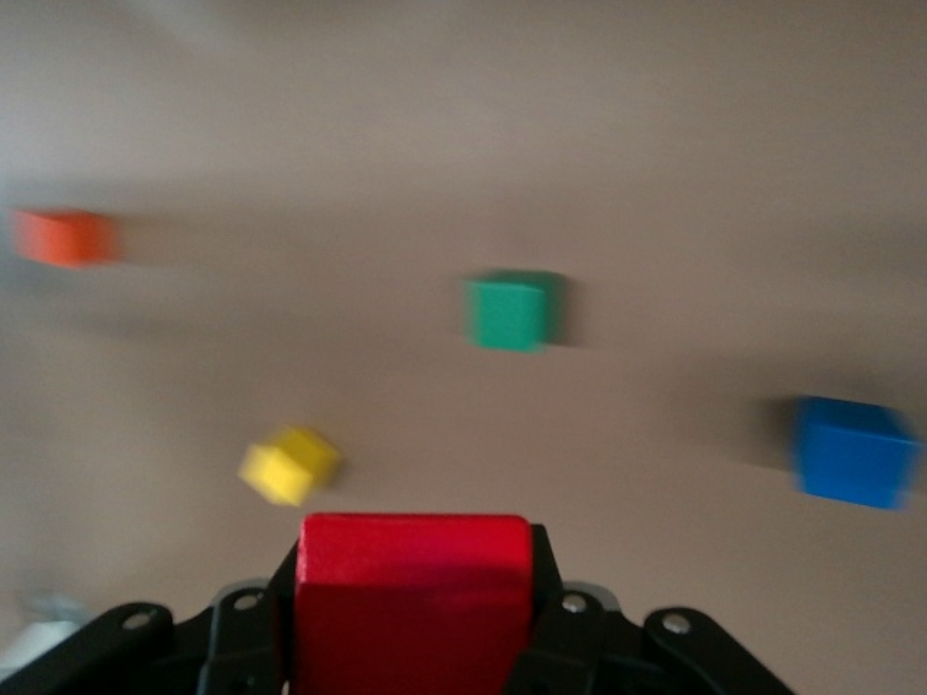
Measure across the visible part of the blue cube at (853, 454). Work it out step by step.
Actual span ≈ 6.4 cm
Opposite edges: (846, 499), (862, 404)
Apparent span = √((862 − 846)² + (499 − 404)²) = 96 px
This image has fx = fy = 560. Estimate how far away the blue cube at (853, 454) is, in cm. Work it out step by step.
Depth = focal length × actual span ÷ apparent span = 560 × 6.4 ÷ 96 = 37.3 cm
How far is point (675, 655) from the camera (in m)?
0.100
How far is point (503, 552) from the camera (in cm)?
12.0
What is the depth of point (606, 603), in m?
0.115
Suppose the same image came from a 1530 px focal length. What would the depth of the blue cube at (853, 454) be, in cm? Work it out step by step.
Depth = focal length × actual span ÷ apparent span = 1530 × 6.4 ÷ 96 = 102.0 cm
